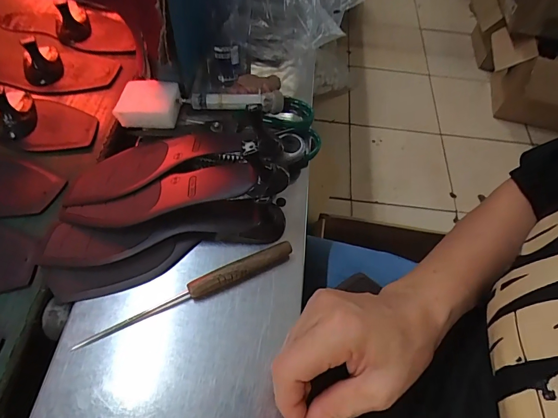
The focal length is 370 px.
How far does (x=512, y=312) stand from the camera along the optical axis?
20.7cm

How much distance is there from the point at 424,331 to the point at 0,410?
1.071ft

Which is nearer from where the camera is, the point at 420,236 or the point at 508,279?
the point at 508,279

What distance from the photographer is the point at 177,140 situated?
15.73 inches

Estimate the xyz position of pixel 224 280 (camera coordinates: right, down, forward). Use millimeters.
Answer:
(-48, 63, 325)

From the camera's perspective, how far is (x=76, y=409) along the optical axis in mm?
276

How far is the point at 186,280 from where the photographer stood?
1.109 feet

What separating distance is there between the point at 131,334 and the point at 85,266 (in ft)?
0.259

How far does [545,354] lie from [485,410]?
0.171ft

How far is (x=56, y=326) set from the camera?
0.336m

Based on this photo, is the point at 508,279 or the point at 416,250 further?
the point at 416,250

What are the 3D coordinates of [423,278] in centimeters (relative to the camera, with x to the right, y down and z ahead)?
(10.9, 5.3, 28.0)

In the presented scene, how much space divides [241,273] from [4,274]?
0.737ft

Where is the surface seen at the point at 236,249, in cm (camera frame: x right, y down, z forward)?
(-4.2, 4.1, 36.9)

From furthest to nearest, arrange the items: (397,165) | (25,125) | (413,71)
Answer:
(413,71) → (397,165) → (25,125)

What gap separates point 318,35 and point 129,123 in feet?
0.916

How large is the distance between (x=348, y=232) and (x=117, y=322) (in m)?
0.794

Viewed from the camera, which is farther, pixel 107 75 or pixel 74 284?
pixel 107 75

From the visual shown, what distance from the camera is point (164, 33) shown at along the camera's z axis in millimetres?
377

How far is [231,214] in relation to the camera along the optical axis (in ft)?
1.138

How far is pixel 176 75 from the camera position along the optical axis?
0.429 meters

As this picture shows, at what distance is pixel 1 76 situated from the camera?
0.504 meters

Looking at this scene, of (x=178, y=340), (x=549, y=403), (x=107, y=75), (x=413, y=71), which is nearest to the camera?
(x=549, y=403)
